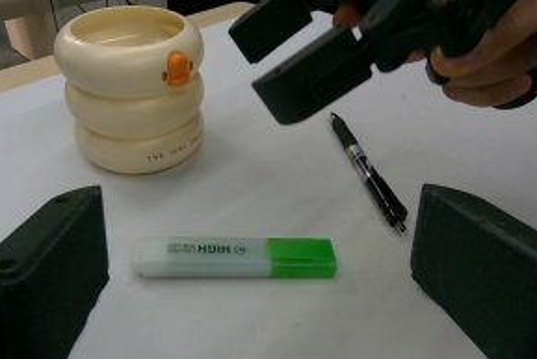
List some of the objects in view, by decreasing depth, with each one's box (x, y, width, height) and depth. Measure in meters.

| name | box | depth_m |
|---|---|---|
| black pen | [331, 113, 76, 121] | 0.277 |
| cream cup | [65, 73, 139, 67] | 0.273 |
| cream cup | [54, 6, 150, 93] | 0.248 |
| green highlighter | [132, 236, 204, 43] | 0.235 |

